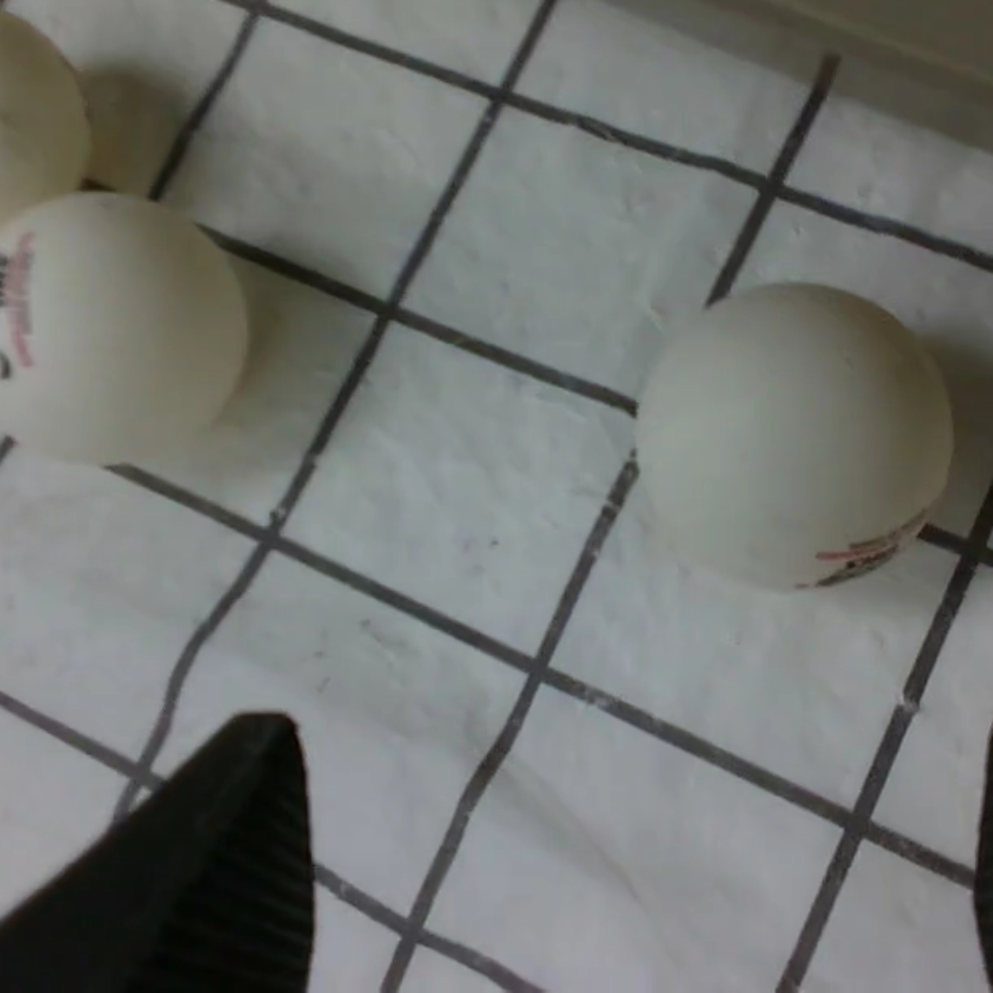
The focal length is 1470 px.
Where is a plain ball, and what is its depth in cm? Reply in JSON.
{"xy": [792, 411], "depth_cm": 17.6}
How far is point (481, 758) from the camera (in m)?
0.205
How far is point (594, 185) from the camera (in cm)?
22.6
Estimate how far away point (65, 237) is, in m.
0.201
